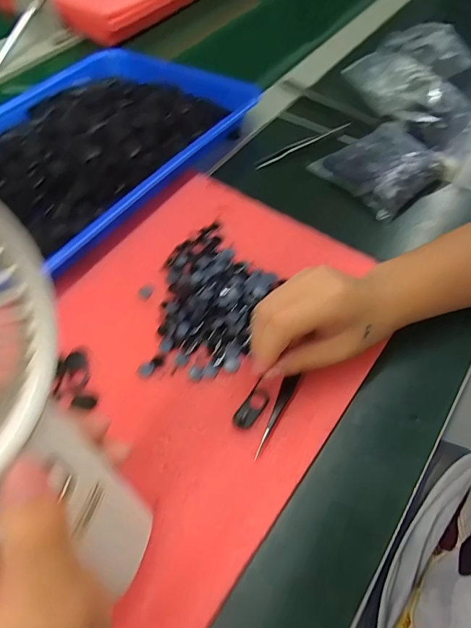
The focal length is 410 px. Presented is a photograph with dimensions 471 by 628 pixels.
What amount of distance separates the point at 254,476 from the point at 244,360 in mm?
80

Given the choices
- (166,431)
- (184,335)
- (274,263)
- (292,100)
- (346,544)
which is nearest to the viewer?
(346,544)

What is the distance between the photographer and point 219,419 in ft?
0.90

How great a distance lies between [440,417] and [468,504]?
0.09 metres

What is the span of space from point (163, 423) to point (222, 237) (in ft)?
0.56

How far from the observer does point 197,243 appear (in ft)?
1.18

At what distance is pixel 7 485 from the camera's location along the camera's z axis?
0.409ft

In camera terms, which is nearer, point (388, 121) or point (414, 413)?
point (414, 413)

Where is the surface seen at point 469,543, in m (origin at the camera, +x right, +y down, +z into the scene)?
(0.165, 0.163, 0.277)

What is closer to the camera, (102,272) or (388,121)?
(102,272)

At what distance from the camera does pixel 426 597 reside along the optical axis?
0.28 meters

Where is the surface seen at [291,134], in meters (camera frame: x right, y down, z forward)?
(0.065, -0.206, 0.471)

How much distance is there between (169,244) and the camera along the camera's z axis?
1.203 feet

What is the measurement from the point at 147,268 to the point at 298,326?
0.549ft

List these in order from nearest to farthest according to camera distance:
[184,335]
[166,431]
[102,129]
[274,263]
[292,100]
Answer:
[166,431] → [184,335] → [274,263] → [102,129] → [292,100]

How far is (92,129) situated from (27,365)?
37.7 cm

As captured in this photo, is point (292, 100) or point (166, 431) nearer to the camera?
point (166, 431)

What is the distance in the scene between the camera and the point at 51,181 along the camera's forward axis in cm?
40.1

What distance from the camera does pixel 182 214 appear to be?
0.39 meters

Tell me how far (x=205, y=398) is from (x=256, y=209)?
0.19 meters

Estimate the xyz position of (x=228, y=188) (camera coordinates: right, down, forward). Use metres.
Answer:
(-0.006, -0.120, 0.397)

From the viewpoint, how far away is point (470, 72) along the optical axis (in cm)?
44.5

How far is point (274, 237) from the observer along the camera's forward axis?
35.6cm
